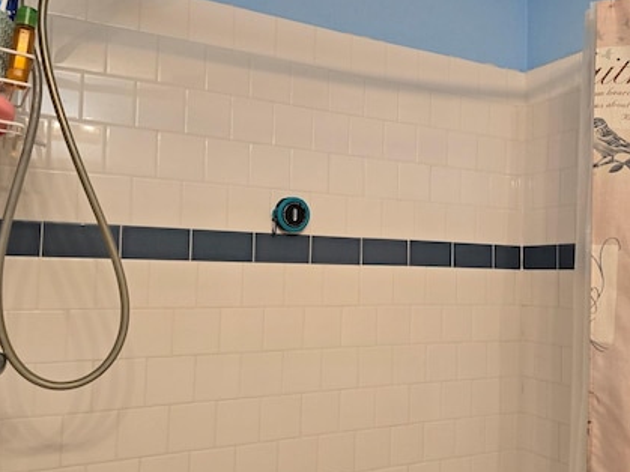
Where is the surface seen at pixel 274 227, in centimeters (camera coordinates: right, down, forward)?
(-10, -2, 151)

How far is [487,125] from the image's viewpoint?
1.83 meters

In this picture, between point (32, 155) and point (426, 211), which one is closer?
point (32, 155)

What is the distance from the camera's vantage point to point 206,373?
143 cm

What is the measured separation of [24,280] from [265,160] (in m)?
0.61

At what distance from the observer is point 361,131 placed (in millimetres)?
1636

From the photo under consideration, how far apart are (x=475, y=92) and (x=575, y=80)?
11.8 inches

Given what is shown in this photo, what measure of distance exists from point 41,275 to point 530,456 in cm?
147

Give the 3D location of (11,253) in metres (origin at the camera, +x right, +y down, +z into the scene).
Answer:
(-0.64, 0.04, 1.29)

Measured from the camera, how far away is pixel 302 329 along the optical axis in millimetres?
1540

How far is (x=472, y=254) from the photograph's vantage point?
1.78m

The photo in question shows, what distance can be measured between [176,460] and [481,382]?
0.93 meters

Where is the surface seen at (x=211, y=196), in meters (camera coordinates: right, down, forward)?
(-0.25, -0.10, 1.46)

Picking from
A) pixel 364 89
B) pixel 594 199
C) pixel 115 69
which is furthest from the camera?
pixel 364 89

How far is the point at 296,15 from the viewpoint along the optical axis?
1.59 metres

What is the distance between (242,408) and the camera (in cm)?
147

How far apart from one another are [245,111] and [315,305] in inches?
21.1

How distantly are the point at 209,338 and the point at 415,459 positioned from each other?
0.71 meters

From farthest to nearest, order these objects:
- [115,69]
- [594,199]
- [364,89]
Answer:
[364,89] → [115,69] → [594,199]

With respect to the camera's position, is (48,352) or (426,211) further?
(426,211)

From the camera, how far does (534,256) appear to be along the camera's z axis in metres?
1.80

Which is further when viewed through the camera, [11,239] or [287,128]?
[287,128]

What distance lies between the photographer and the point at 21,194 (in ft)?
4.30
